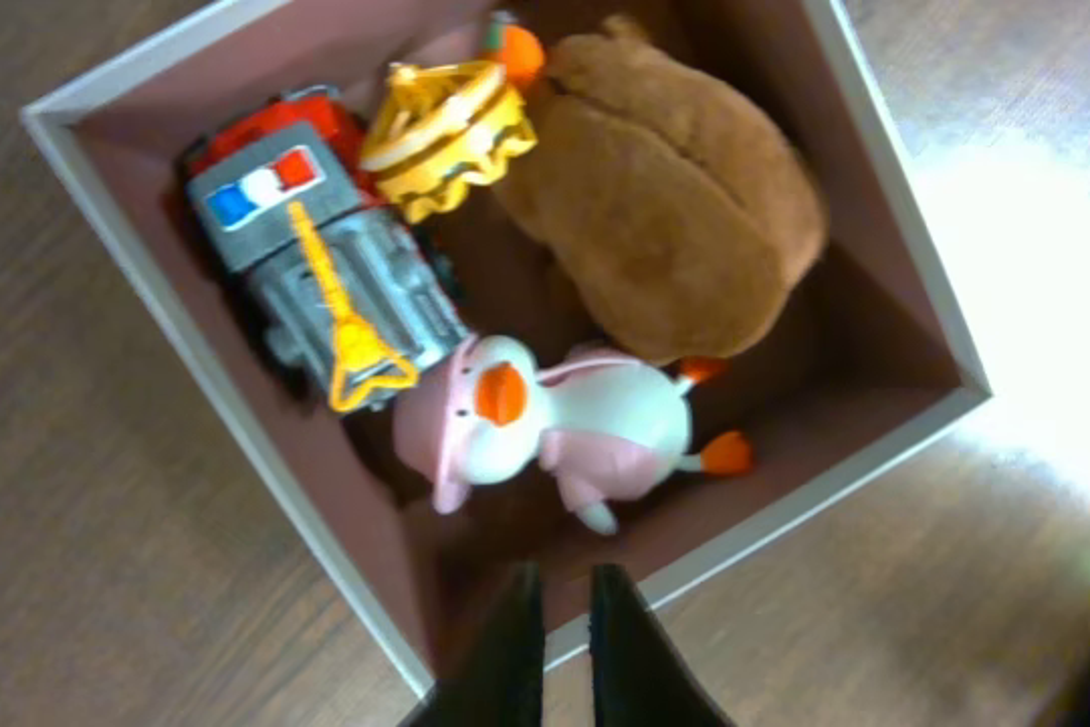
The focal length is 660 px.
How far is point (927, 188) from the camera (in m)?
0.279
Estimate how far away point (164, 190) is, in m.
0.196
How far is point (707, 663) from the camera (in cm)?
29.7
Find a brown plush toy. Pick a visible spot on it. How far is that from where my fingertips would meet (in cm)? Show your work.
Where the fingertips would meet: pixel (567, 596), depth ~ 9.5 cm
Brown plush toy: pixel (663, 192), depth ~ 17.5 cm
Forward = object depth - fingertip depth = 17.5 - 9.5 = 8.0 cm
Right of the fingertips ~ 2.5 cm
Down from the fingertips ~ -8.0 cm
Distance = sqrt(forward**2 + right**2 + down**2) = sqrt(8.0**2 + 2.5**2 + (-8.0)**2) = 11.6 cm
